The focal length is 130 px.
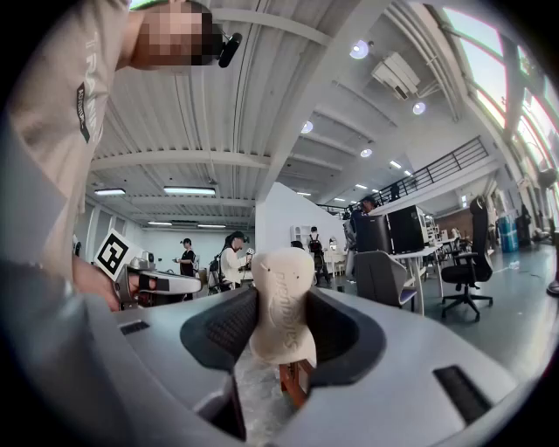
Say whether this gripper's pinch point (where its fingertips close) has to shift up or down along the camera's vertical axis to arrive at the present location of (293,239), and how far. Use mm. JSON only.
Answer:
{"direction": "down", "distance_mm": 476}

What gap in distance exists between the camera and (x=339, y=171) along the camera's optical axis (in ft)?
24.08

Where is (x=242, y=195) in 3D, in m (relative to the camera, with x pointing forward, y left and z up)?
(3.527, 1.099, 0.793)

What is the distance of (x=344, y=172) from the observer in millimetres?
7136

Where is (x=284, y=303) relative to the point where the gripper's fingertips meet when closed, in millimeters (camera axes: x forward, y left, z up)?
(-8, -9, -12)

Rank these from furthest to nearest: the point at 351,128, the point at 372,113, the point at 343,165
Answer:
the point at 343,165 > the point at 351,128 > the point at 372,113

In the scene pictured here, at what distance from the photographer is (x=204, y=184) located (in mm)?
2813

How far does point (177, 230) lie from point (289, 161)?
19.690 ft

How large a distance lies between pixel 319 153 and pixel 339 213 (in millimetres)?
3624

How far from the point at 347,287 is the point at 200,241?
5.20 m

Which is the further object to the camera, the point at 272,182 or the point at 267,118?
the point at 272,182

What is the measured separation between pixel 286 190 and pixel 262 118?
3.33 metres

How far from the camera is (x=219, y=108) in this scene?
124.1 centimetres

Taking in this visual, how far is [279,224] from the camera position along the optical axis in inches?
169.42

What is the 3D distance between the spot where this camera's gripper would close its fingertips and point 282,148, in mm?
1989

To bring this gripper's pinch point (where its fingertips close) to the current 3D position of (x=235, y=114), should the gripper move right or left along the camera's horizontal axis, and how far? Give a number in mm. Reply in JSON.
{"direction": "left", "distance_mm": 593}

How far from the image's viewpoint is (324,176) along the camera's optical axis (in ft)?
25.39

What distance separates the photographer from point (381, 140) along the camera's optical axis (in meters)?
4.72

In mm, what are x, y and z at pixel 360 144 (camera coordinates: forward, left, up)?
(5448, -3904, 3964)

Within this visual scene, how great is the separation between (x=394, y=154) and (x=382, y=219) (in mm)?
5685

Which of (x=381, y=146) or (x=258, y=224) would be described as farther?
(x=381, y=146)

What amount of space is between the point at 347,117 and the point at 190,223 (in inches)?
297.59

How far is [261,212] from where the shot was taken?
3.42m

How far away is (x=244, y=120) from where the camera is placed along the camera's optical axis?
1.48 meters

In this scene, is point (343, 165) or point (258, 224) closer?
point (258, 224)

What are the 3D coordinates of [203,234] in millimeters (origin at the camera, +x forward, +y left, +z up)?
(4803, 3110, -427)

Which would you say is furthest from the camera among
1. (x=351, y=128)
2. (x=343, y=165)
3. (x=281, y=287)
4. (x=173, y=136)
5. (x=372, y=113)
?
(x=343, y=165)
